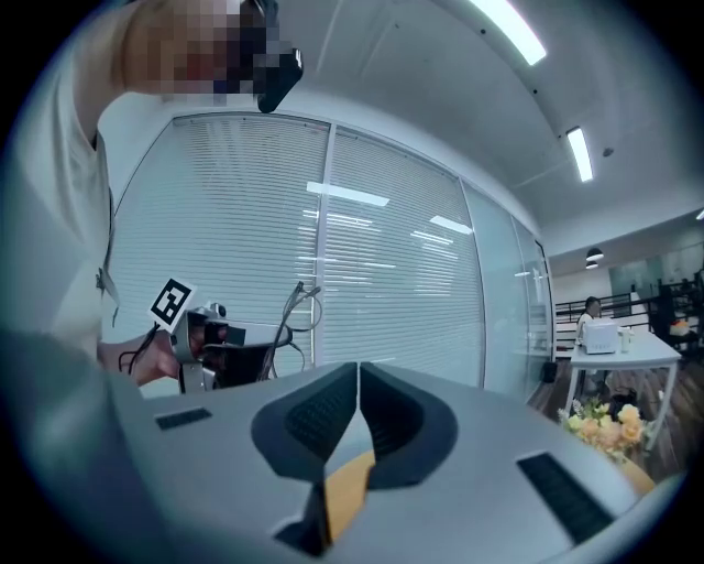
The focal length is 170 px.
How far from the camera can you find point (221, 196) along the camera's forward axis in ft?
1.762

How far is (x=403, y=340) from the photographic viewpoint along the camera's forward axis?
727mm

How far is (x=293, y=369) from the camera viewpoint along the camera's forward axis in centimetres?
55.2

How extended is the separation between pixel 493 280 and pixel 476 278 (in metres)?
0.235

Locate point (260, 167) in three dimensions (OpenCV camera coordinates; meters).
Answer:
(-0.445, -0.519, 0.613)

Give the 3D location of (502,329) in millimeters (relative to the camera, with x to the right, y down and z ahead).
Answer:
(1183, 402, 1063)

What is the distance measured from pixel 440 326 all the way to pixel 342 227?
0.718m

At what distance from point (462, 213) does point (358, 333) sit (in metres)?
1.177

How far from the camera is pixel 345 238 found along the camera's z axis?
2.306ft

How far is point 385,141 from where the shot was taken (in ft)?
2.973

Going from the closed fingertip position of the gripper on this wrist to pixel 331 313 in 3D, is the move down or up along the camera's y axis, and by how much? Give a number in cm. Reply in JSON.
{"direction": "down", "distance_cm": 7.4}

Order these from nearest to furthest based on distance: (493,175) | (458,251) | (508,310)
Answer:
(458,251) < (508,310) < (493,175)

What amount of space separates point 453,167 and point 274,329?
1.711m

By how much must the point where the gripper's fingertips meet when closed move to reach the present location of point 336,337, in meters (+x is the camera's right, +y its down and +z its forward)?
(-0.074, 0.168, 0.514)

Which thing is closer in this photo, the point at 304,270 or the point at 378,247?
the point at 304,270

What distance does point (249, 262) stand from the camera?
1.816ft

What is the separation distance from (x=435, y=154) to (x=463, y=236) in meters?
0.722

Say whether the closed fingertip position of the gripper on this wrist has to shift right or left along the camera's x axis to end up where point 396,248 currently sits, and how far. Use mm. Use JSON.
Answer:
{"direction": "right", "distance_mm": 203}

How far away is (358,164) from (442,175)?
2.533 ft

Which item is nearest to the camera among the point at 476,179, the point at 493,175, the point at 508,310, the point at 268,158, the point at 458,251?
the point at 268,158

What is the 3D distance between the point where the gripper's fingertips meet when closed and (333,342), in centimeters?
54.7

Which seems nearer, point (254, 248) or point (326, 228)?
point (254, 248)

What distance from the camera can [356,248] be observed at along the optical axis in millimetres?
715

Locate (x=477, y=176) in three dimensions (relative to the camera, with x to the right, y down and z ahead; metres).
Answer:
(1.280, -1.097, 1.349)

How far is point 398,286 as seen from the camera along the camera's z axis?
76.2 cm

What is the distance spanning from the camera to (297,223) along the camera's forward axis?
641 mm

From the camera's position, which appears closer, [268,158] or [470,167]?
[268,158]
